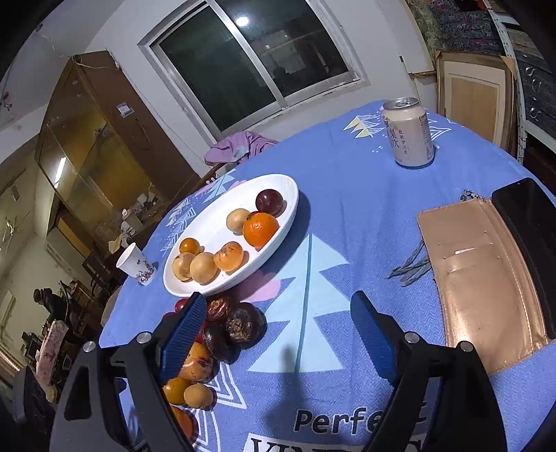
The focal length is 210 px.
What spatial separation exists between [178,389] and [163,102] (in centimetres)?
162.4

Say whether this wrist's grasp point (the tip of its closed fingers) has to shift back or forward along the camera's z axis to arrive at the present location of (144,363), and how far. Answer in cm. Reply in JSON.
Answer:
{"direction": "back", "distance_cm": 7.6}

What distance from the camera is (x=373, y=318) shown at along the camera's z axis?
84 mm

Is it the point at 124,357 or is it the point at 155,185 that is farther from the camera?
the point at 155,185

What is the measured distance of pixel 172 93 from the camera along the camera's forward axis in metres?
1.095

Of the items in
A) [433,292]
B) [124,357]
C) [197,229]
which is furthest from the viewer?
[197,229]

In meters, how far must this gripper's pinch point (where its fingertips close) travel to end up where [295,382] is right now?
0.083

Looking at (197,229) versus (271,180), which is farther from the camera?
(197,229)

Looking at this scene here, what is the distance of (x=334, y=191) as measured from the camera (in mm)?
301

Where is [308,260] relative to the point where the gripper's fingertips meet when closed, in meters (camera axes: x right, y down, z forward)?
(0.031, -0.011, 0.105)

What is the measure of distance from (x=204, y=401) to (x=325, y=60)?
161.0 cm

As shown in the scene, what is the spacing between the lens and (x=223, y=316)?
8.42 inches

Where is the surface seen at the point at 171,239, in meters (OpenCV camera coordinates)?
(-0.289, 0.006, 0.524)

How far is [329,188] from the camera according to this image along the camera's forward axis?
1.026ft

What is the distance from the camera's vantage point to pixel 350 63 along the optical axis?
98.1 centimetres

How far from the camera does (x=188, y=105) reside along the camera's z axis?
1218 mm

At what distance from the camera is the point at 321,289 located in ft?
0.653

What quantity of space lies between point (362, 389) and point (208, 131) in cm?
164.2

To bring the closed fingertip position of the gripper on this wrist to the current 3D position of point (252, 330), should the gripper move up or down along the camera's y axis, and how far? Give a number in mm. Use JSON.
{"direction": "down", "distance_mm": 50}

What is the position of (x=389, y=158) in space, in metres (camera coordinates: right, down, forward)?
(0.173, -0.125, 0.290)

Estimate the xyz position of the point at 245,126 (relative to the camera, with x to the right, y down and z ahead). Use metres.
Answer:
(-0.248, -0.800, 1.394)

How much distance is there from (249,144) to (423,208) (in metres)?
1.036

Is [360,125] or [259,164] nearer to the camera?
[360,125]

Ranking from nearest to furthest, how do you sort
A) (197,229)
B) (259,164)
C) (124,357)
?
(124,357) < (197,229) < (259,164)

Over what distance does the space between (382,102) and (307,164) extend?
0.322 meters

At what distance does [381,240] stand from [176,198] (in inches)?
51.28

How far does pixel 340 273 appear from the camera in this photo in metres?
0.201
